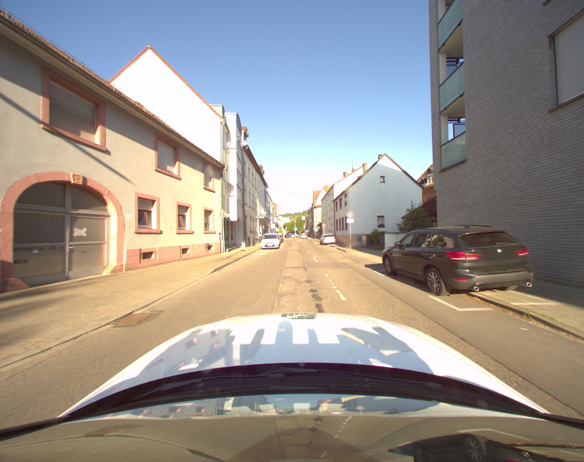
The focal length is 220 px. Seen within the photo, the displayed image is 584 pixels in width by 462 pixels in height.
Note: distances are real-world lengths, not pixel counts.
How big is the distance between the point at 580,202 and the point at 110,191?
14.2 m

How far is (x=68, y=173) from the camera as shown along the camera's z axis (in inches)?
276

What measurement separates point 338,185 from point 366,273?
31.2 m

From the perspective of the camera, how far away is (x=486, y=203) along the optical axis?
7744mm

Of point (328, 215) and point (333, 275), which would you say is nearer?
point (333, 275)

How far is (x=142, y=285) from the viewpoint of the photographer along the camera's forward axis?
255 inches

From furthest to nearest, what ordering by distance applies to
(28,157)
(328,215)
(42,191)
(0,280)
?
1. (328,215)
2. (42,191)
3. (28,157)
4. (0,280)

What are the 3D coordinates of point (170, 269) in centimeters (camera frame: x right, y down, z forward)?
(-521, 161, 910)

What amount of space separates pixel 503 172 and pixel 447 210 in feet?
9.13

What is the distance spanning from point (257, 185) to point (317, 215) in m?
43.4

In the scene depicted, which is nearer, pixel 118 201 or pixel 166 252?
pixel 118 201

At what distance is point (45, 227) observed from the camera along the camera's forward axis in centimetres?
674

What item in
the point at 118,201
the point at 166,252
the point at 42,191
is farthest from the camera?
the point at 166,252

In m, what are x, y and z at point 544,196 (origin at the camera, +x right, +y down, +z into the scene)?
(6.74, -0.88, 5.92)

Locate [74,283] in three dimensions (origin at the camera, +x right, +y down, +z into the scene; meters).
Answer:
(-6.52, 1.55, 6.41)

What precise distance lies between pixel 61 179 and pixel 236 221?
15.1 meters

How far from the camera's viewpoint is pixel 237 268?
31.5ft

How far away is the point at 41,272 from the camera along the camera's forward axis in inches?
258

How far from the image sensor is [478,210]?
317 inches

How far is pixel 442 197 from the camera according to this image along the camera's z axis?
393 inches

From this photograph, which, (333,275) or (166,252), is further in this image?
(166,252)

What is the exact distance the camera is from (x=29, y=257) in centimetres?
632

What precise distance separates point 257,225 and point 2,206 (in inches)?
1131
